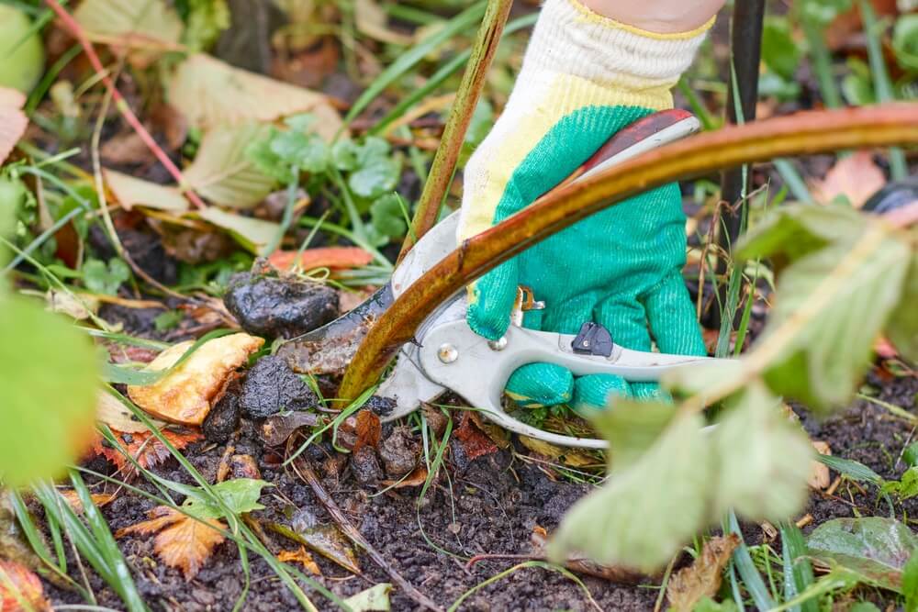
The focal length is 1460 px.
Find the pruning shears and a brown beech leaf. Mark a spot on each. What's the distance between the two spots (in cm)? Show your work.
Pruning shears: pixel (520, 345), depth ≈ 56.1 cm
Brown beech leaf: pixel (193, 378), depth ≈ 58.7 cm
Difference across the image ≈ 13.1 cm
Depth difference = 58.7 − 56.1 = 2.6 cm
Distance = √(difference across the image² + depth difference²) = √(13.1² + 2.6²) = 13.4 cm
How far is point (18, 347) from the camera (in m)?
0.417
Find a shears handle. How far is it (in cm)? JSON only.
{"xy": [520, 350], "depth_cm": 56.1}
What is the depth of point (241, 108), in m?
0.820
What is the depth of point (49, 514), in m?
0.530
